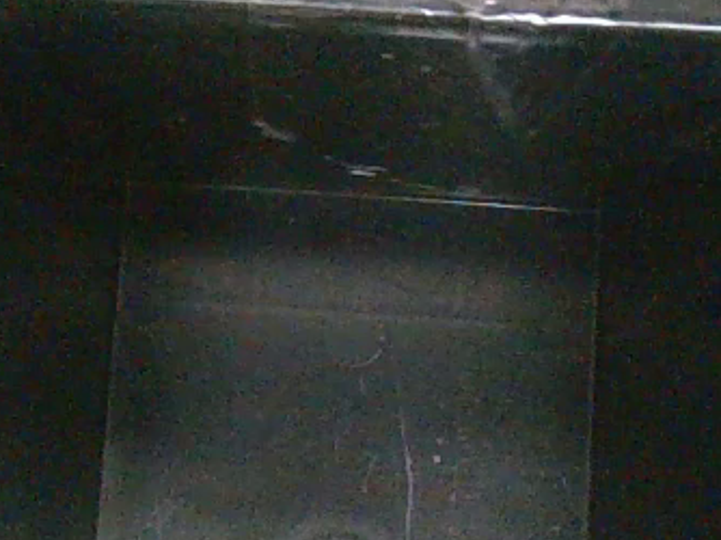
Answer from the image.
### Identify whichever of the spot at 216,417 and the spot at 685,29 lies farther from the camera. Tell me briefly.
I think the spot at 216,417.

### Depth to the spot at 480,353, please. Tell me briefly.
The camera is 6.8 inches from the spot at 480,353.

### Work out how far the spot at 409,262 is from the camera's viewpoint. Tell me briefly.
Estimated at 6.9 inches.

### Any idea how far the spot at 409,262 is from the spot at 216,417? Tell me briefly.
Roughly 2.0 inches.

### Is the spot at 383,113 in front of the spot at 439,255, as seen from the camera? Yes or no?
Yes

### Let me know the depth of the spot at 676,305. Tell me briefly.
Approximately 5.5 inches.

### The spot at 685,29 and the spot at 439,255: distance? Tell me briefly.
I'd say 3.1 inches.

